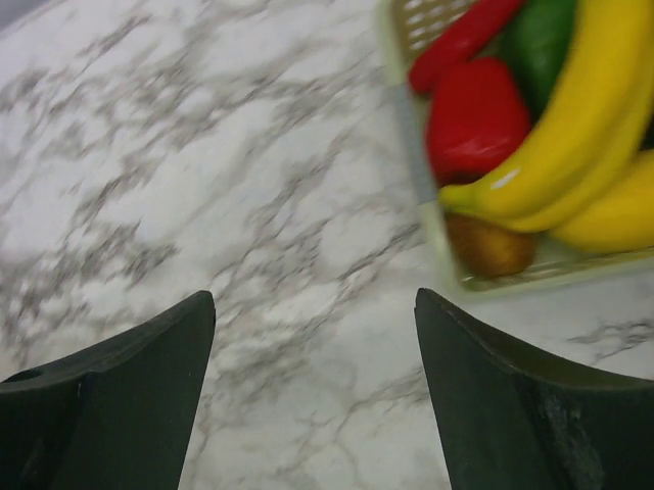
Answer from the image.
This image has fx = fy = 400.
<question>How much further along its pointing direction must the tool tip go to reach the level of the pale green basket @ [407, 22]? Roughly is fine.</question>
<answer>around 23 cm</answer>
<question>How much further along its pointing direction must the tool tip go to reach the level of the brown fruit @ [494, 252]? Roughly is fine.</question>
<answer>around 9 cm</answer>
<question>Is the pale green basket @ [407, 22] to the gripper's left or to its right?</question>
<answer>right</answer>
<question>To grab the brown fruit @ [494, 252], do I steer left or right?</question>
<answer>right</answer>
